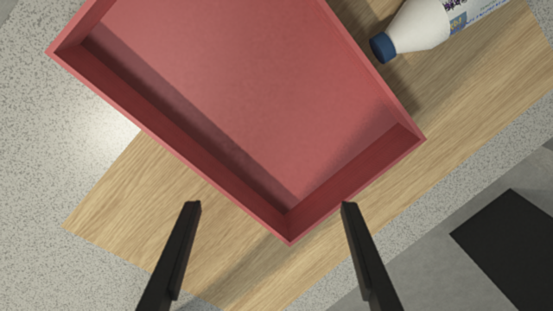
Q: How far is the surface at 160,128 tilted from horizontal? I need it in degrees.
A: 90
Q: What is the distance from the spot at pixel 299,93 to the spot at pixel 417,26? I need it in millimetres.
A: 135
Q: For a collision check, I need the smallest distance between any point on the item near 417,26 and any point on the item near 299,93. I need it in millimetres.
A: 14
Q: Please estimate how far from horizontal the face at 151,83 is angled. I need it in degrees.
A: 0
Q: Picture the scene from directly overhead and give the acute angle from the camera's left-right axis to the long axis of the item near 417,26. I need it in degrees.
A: 31
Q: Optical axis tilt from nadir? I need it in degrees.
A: 27
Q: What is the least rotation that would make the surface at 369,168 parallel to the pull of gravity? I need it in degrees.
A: 0
